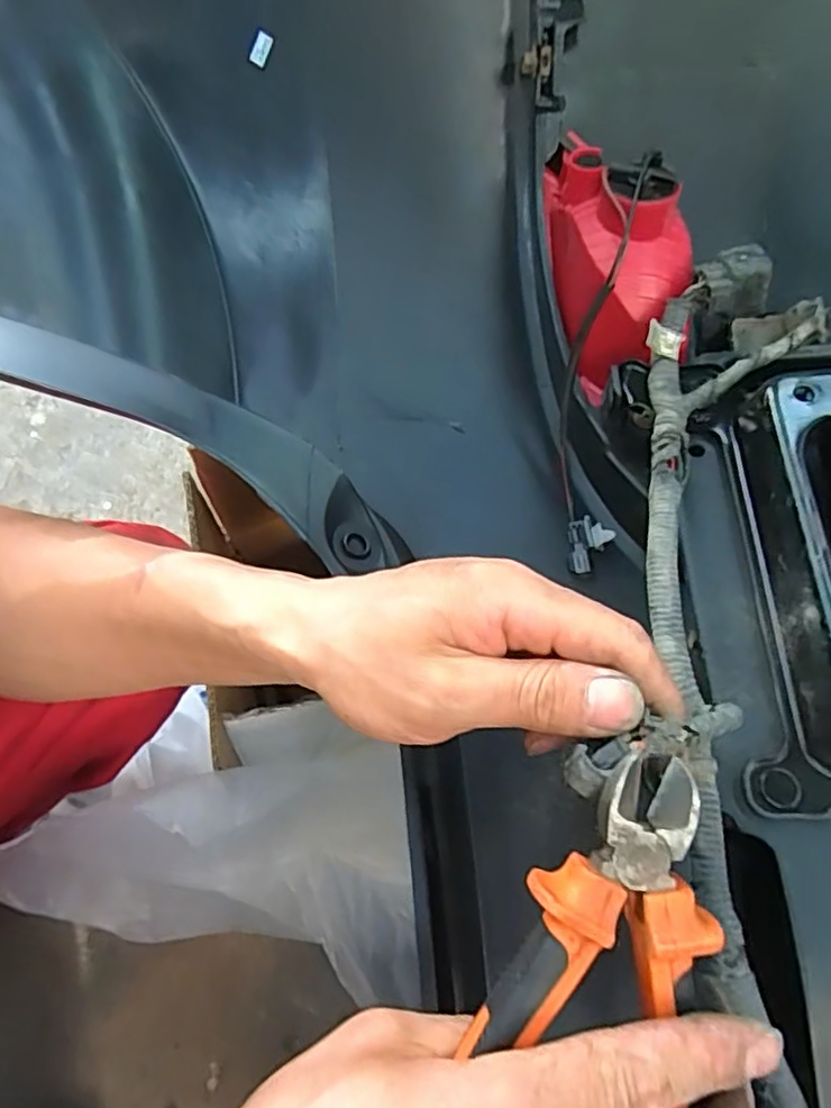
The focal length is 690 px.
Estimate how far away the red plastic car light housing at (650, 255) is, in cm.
41.3
